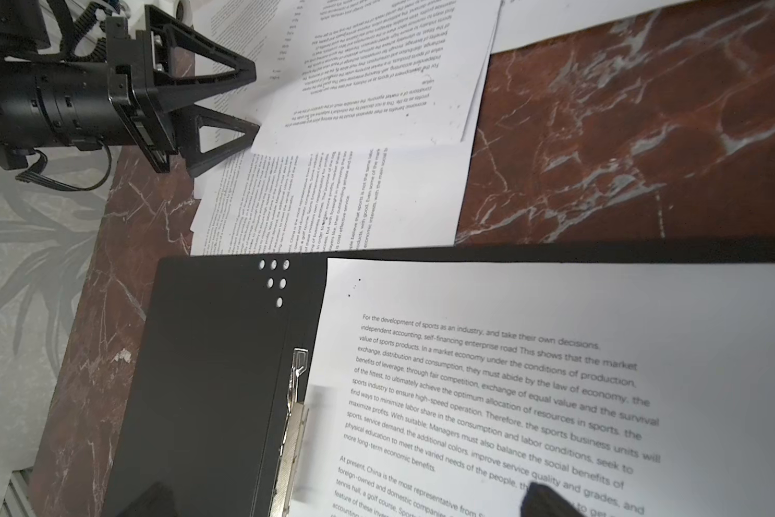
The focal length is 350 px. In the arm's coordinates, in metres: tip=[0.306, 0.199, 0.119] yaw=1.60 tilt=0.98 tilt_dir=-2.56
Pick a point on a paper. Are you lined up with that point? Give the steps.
Paper: pixel (592, 379)
Where the gripper would land, going straight down: (471, 464)
Gap right in the image ~ 0.056 m
Gap up in the image ~ 0.035 m
Image right, in the arm's axes = (cos(yaw), sin(yaw)) = (cos(1.60), sin(1.60)) = (-0.029, 1.000)
Image up, in the arm's axes = (-sin(yaw), cos(yaw)) = (-1.000, -0.029)
Move = gap right * image right + gap up * image up = 0.056 * (-0.029, 1.000) + 0.035 * (-1.000, -0.029) = (-0.037, 0.055) m
Goal = tip + move = (0.306, 0.199) + (-0.037, 0.055) = (0.269, 0.254) m
Distance to move = sqrt((-0.037)**2 + 0.055**2) = 0.066 m
Lined up (within 0.02 m)? 0.066 >= 0.02, so no
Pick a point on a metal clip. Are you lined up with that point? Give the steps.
Metal clip: pixel (300, 359)
Where the gripper would land, going straight down: (471, 464)
Gap right in the image ~ -0.115 m
Gap up in the image ~ 0.060 m
Image right, in the arm's axes = (cos(yaw), sin(yaw)) = (cos(1.60), sin(1.60)) = (-0.029, 1.000)
Image up, in the arm's axes = (-sin(yaw), cos(yaw)) = (-1.000, -0.029)
Move = gap right * image right + gap up * image up = -0.115 * (-0.029, 1.000) + 0.060 * (-1.000, -0.029) = (-0.057, -0.117) m
Goal = tip + move = (0.306, 0.199) + (-0.057, -0.117) = (0.249, 0.082) m
Distance to move = sqrt((-0.057)**2 + (-0.117)**2) = 0.130 m
Lined up (within 0.02 m)? 0.130 >= 0.02, so no
